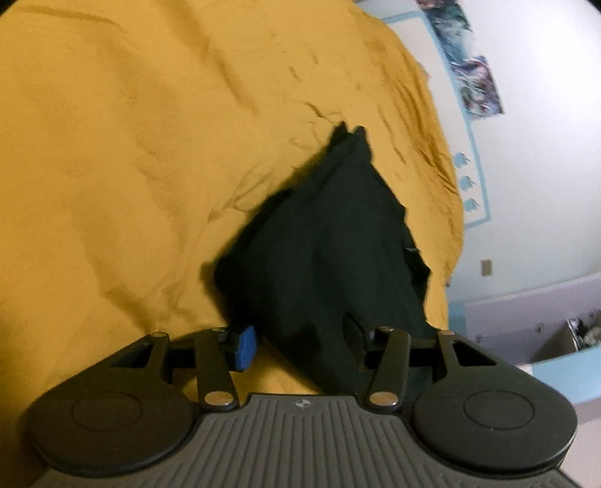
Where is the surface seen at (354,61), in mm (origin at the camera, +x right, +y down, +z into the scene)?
(132, -491, 614)

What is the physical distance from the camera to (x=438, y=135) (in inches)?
54.00

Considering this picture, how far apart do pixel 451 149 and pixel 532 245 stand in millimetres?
1043

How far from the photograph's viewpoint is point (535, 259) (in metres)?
1.703

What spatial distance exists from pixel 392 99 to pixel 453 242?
0.945 metres

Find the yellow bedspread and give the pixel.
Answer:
(132, 150)

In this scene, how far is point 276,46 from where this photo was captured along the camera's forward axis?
0.212 metres

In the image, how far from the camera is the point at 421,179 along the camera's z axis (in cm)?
130.4

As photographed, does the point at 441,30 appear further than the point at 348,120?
Yes

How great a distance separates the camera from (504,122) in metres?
1.410

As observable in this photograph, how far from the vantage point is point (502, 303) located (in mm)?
1631

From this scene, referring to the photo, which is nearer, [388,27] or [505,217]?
[388,27]

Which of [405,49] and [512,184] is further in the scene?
[512,184]

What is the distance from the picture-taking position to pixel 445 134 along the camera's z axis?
160.3 cm

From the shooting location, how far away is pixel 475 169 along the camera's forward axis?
1.632 meters

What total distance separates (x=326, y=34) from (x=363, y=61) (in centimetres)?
44.9

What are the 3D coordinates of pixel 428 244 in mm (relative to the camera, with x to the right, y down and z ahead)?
(446, -7, 944)

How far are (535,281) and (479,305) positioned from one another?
725 mm
